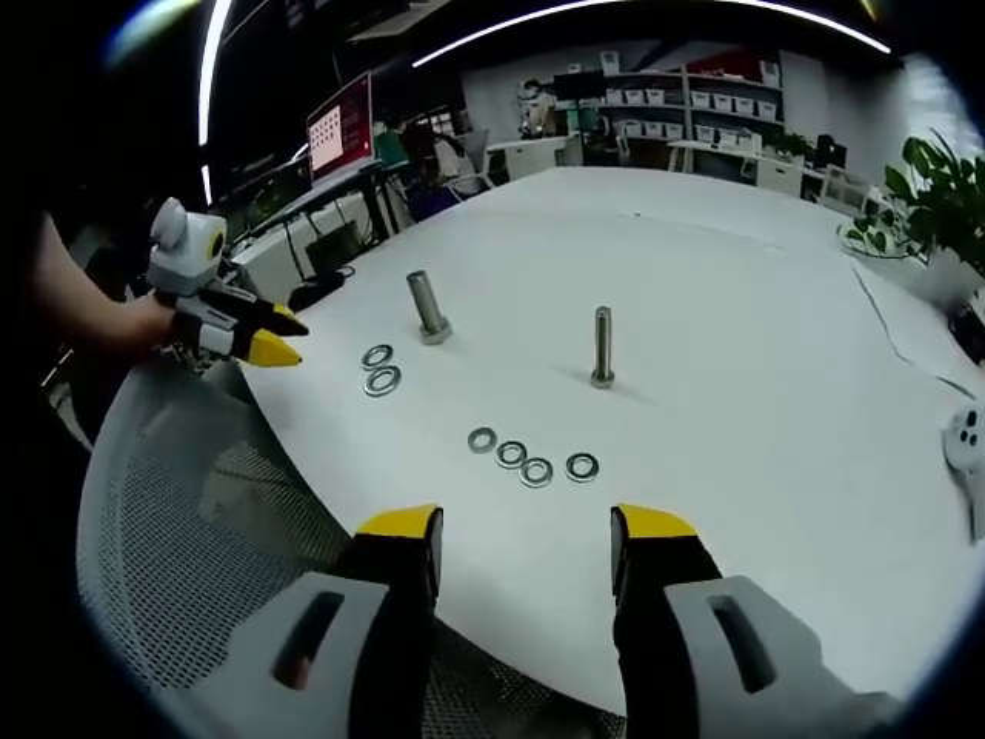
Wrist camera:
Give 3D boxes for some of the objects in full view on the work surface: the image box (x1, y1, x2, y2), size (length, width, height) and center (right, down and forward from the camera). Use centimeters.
1. metal bolt: [591, 306, 614, 388]; [1.4, 0.7, 6.0]; [7.4, -1.1, 20.6] cm

